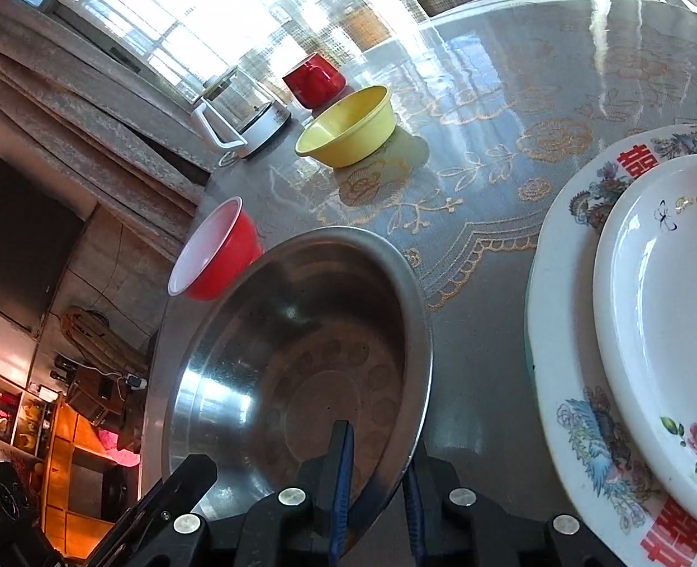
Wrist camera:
Please identify which of the spot at pixel column 397, row 271 and the spot at pixel column 570, row 363 is nearest the camera.
A) the spot at pixel column 397, row 271 B) the spot at pixel column 570, row 363
B) the spot at pixel column 570, row 363
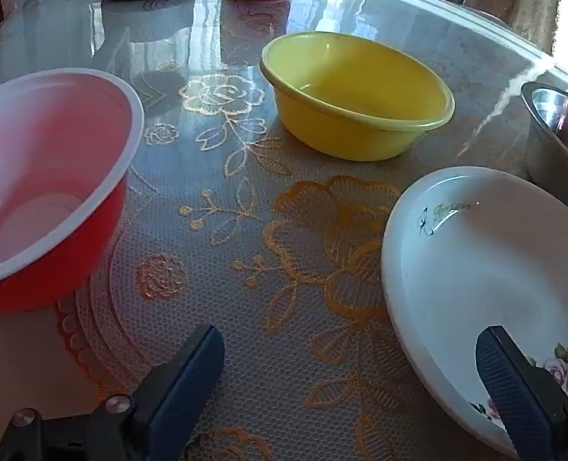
Please identify which of the spot at pixel column 298, row 178 and the spot at pixel column 80, row 249 is nearest the camera.
A) the spot at pixel column 80, row 249 B) the spot at pixel column 298, row 178
A) the spot at pixel column 80, row 249
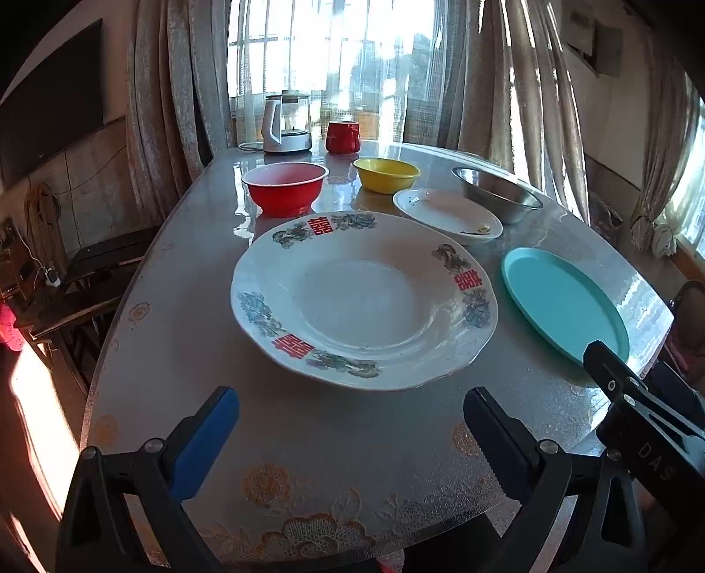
Please identify which of the spot at pixel column 224, row 449 and the spot at pixel column 502, row 471 is nearest the camera.
A) the spot at pixel column 502, row 471 B) the spot at pixel column 224, row 449
A) the spot at pixel column 502, row 471
